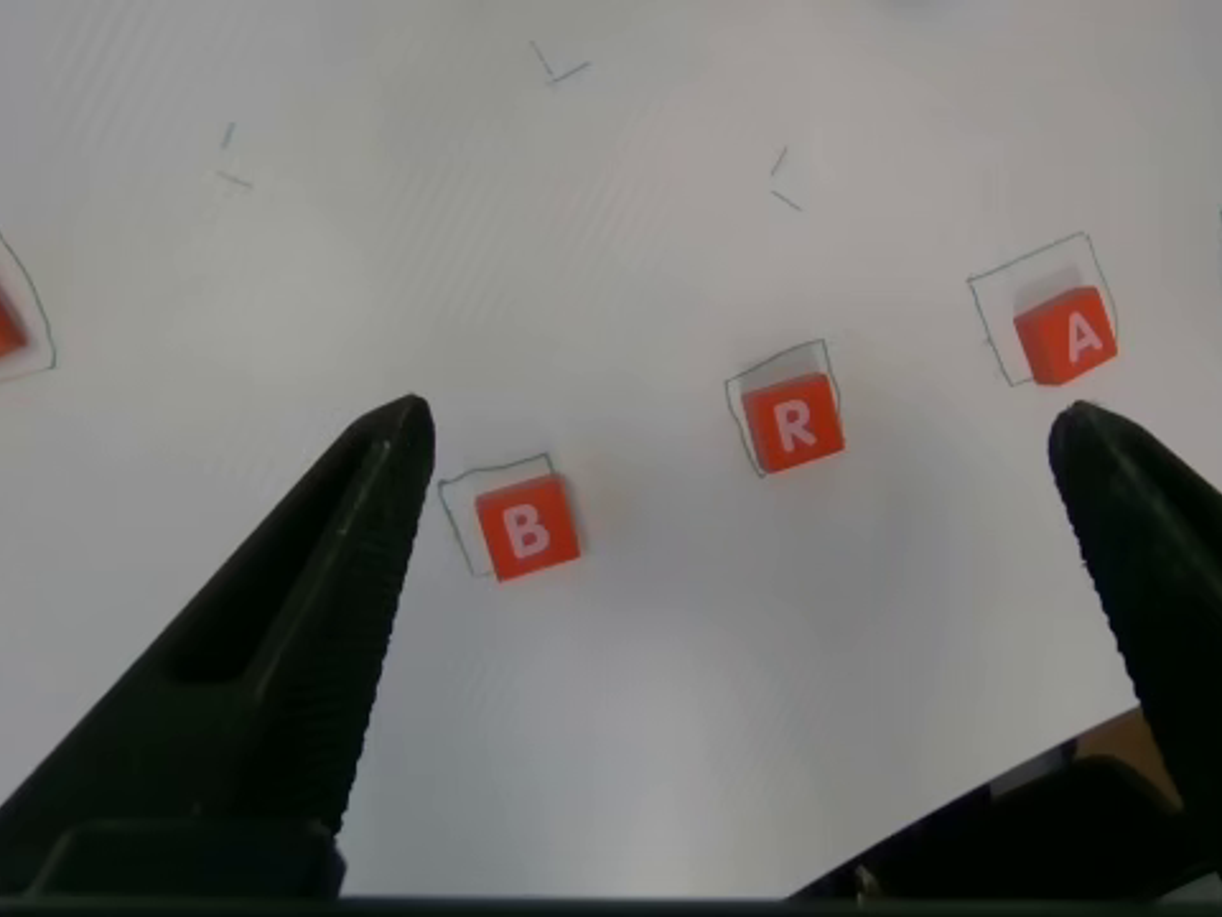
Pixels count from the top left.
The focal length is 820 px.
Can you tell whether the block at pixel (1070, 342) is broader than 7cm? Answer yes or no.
No
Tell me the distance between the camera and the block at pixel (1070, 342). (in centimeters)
31.7
